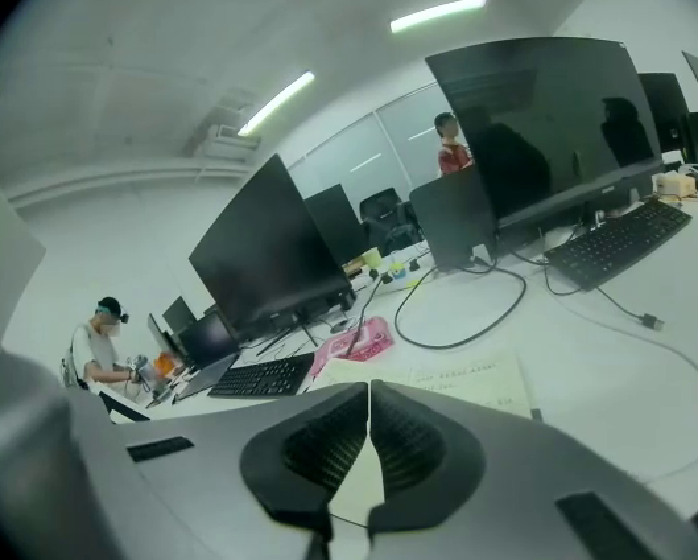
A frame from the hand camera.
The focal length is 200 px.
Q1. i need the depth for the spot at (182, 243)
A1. 2.5 meters

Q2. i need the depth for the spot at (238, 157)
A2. 3.2 meters

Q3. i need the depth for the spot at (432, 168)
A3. 2.5 meters

